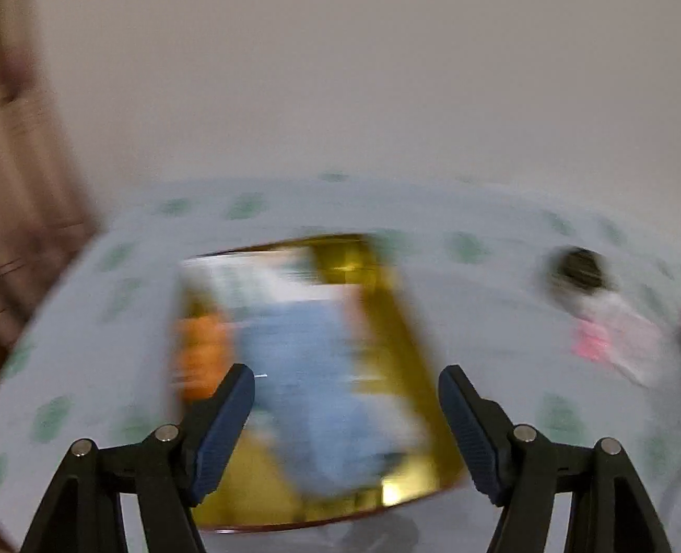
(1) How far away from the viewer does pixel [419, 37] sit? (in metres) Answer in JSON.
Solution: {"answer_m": 0.319}
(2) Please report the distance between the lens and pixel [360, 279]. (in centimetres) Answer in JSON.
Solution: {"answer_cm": 25.6}
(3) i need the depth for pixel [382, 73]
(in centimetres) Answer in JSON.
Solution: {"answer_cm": 36.2}
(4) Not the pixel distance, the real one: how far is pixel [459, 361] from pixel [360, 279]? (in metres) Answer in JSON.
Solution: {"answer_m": 0.110}
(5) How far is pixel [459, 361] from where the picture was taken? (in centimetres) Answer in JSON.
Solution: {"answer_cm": 25.1}
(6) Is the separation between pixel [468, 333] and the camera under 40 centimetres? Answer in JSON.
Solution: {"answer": true}
